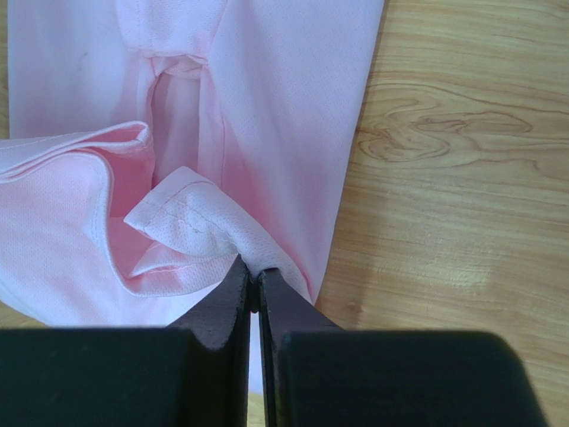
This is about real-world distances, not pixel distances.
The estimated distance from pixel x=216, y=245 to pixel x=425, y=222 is 12.5 cm.
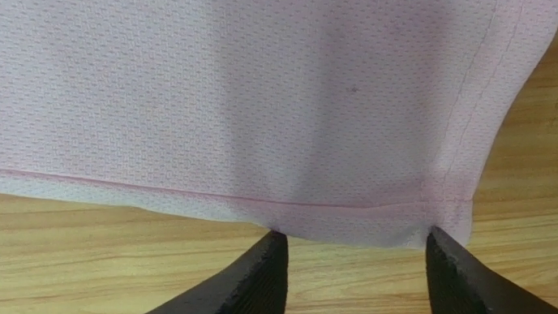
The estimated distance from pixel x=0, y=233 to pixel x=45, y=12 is 6.8 cm.
